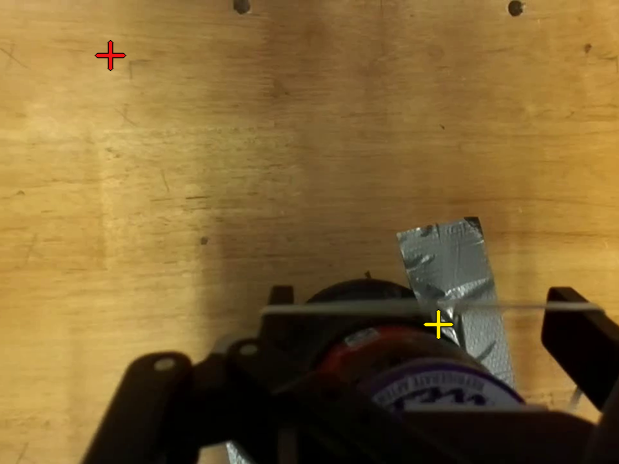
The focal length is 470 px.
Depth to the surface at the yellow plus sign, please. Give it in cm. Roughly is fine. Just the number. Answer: 26
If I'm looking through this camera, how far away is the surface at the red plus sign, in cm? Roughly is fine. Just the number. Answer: 26
